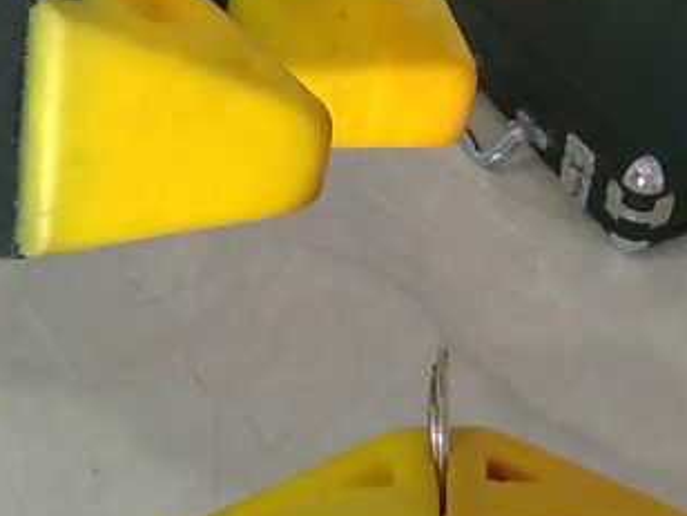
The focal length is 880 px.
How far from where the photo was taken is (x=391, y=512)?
76mm

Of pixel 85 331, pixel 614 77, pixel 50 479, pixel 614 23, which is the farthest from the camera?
pixel 614 23

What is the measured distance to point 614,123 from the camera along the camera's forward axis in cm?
47.5

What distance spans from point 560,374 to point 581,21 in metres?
0.25

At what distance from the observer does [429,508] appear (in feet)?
0.25

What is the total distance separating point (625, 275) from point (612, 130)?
8.2 centimetres

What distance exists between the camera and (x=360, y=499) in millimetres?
79

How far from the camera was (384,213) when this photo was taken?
0.53 m

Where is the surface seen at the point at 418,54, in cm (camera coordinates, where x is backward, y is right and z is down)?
(-14.9, 1.3, -3.5)

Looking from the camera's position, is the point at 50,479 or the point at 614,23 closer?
the point at 50,479

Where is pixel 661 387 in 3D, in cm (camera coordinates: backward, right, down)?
(-43.1, 15.8, 6.4)

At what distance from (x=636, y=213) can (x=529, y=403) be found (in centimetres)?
12.3

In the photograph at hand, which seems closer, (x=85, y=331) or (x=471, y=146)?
(x=85, y=331)

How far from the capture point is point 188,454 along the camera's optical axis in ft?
1.36

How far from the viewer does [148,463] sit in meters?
0.41

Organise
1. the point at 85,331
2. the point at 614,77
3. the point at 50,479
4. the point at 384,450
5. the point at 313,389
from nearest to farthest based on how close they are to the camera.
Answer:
1. the point at 384,450
2. the point at 50,479
3. the point at 313,389
4. the point at 85,331
5. the point at 614,77

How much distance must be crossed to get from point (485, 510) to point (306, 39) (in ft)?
0.35

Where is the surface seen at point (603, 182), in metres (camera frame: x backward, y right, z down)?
(-0.478, 0.146, -0.042)

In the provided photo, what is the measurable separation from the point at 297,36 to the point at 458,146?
1.381ft

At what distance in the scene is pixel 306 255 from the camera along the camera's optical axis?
0.50 m

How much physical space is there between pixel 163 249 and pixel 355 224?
10.9cm

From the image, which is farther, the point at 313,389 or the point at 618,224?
the point at 618,224

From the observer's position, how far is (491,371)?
44.2 cm
